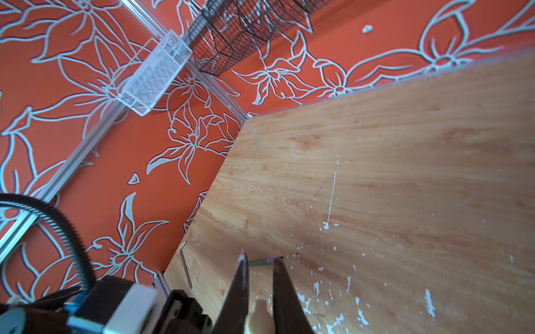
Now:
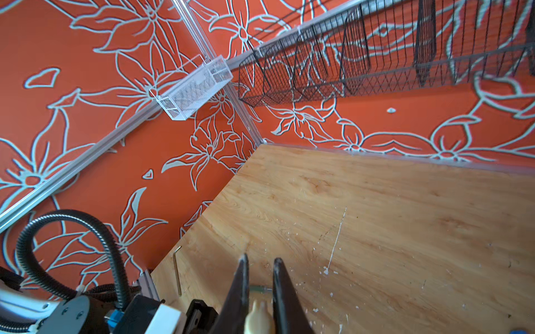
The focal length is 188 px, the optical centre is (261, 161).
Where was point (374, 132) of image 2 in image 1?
[356, 64]
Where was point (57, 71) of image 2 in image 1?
[0, 94]
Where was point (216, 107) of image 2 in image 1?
[188, 92]
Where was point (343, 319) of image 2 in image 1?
[350, 271]
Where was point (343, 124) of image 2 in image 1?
[320, 67]
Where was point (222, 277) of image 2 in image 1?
[226, 260]
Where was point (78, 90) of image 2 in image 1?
[30, 109]
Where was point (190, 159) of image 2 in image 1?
[174, 153]
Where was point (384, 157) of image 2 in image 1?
[373, 89]
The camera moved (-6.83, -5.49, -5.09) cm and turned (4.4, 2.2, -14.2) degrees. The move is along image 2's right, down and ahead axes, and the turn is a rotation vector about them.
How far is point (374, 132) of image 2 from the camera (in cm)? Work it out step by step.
Match in image 1: (356, 64)
Lens distortion: small, but non-square pixels can throw off triangulation
Depth by eye ≈ 57.9 cm
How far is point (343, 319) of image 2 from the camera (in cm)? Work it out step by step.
Match in image 1: (350, 271)
Lens distortion: small, but non-square pixels can throw off triangulation
Depth by eye ≈ 36.2 cm
